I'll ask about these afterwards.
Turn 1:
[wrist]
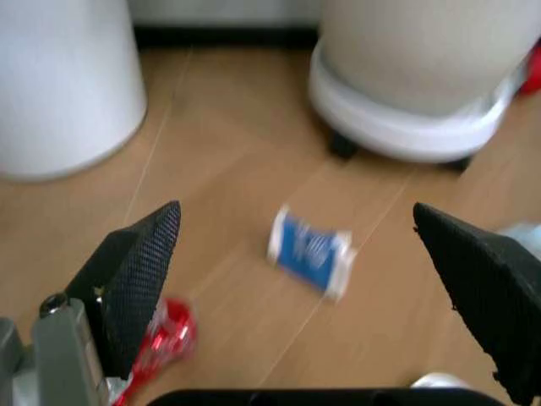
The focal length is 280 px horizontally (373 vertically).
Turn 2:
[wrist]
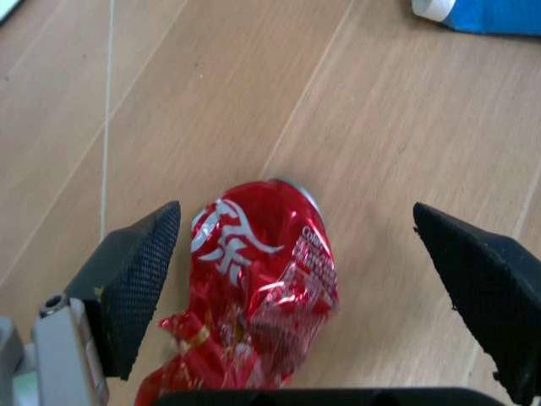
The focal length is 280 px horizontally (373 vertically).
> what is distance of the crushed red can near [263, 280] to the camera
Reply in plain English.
The depth is 13.6cm.
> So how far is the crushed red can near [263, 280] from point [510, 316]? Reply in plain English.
~9.3cm
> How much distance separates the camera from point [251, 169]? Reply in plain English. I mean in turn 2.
About 20.9cm from the camera.
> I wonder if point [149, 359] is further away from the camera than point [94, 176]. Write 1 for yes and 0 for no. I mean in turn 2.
0
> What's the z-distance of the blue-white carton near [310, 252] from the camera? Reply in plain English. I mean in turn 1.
Roughly 39.5cm from the viewpoint.
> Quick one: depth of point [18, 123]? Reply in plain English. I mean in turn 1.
It's roughly 47.0cm from the lens.
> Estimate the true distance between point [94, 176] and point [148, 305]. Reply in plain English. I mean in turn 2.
Close to 18.6cm.
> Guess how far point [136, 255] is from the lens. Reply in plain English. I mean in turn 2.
Looks like 8.4cm.
